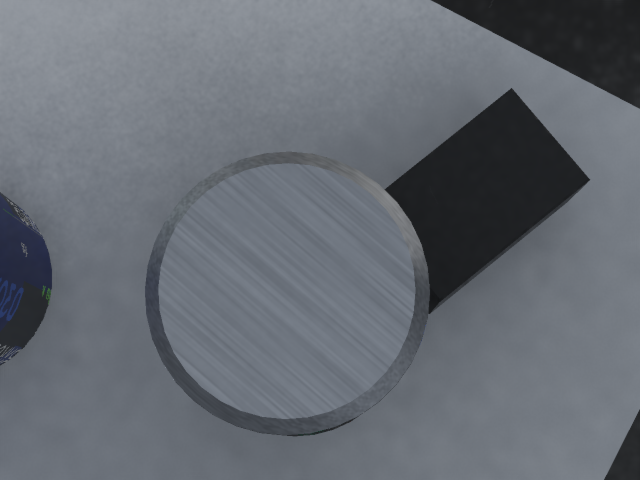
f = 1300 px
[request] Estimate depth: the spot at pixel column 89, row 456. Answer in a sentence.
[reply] By my estimate, the spot at pixel column 89, row 456 is 0.435 m from the camera.
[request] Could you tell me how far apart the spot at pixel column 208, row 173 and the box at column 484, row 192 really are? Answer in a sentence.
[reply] Measured point to point, the spot at pixel column 208, row 173 and the box at column 484, row 192 are 0.100 m apart.
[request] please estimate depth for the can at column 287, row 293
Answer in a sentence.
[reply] In this image, the depth of the can at column 287, row 293 is roughly 0.333 m.
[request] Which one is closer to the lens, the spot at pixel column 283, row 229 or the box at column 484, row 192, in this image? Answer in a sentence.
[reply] Comparing the spot at pixel column 283, row 229 with the box at column 484, row 192, the nearer to the camera is the spot at pixel column 283, row 229.
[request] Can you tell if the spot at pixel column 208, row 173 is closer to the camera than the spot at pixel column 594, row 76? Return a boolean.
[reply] true
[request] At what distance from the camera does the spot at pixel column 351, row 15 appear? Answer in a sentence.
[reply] The scene depth at the spot at pixel column 351, row 15 is 0.458 m.
